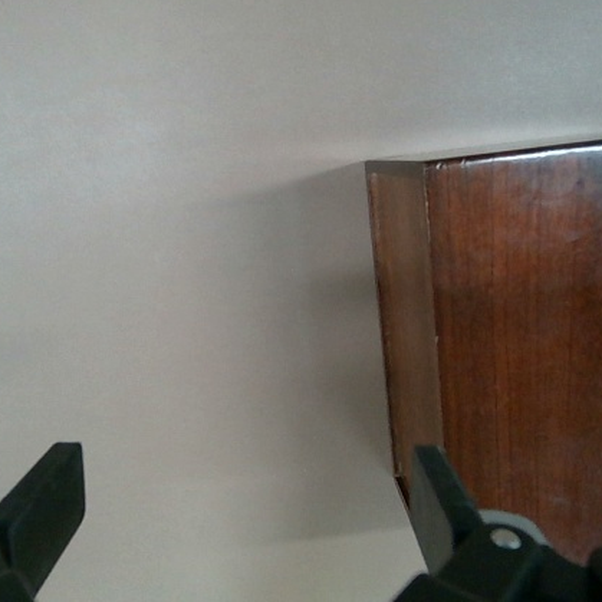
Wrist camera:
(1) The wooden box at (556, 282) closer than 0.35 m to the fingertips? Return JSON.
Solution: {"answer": true}
